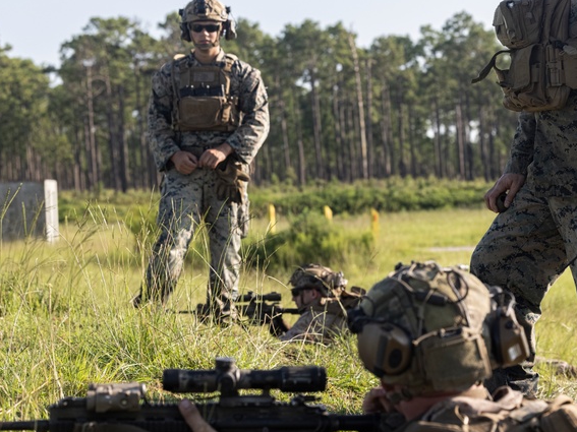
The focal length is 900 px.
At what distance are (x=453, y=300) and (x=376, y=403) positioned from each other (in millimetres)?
471

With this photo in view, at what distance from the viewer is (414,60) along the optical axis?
76.3 metres

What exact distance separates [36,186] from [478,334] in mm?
19775

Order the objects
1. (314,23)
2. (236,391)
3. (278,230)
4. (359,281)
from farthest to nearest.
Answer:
1. (314,23)
2. (278,230)
3. (359,281)
4. (236,391)

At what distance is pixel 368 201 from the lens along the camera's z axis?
37625 mm

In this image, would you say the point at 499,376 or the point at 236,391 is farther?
the point at 499,376

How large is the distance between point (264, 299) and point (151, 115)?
171 centimetres

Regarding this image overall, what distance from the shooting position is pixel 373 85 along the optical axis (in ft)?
238

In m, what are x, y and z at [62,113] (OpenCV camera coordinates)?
(-16.71, -7.65, 67.34)

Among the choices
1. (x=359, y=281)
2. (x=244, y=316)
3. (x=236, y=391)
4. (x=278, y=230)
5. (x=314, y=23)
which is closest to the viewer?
(x=236, y=391)

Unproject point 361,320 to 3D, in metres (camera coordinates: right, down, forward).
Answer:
(0.19, 0.27, 2.31)

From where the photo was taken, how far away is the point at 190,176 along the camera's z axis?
21.9 feet

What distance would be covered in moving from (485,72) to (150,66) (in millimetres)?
60165

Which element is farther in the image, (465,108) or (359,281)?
(465,108)

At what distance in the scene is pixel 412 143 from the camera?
78164mm

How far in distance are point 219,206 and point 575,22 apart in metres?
3.54

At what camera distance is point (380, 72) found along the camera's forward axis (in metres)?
71.8

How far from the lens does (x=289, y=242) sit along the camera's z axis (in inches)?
559

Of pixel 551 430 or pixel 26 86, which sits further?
pixel 26 86

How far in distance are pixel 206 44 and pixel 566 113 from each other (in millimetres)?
3472

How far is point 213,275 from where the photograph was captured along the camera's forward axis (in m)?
6.82

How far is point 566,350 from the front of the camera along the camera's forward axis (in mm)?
6317

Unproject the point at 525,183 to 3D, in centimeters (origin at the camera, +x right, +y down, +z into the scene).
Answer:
(111, -15, 412)
